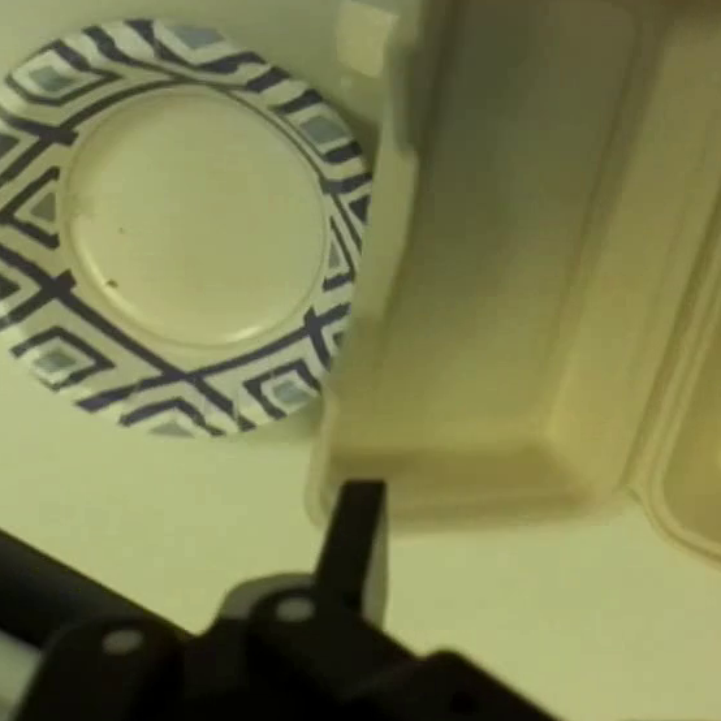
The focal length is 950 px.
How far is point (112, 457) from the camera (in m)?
0.41
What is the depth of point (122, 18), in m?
0.34
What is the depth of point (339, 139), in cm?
34.6
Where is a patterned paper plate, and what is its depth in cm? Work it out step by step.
Location: (195, 215)
Edges: (120, 424), (191, 28)
Apparent span = √((191 − 120)² + (424 − 28)²) = 402 px
Physical span ≈ 15.2 cm
Depth = focal length × physical span ÷ apparent span = 950 × 15.2 ÷ 402 = 35.9 cm
